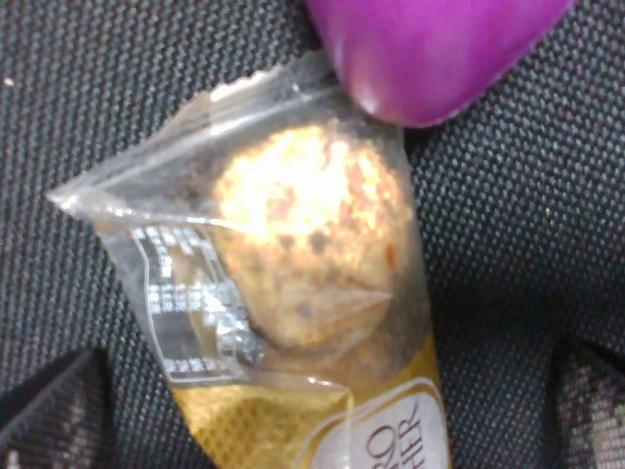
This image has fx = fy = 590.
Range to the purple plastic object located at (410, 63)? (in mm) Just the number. 70
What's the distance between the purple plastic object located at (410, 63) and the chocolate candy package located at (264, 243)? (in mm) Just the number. 33
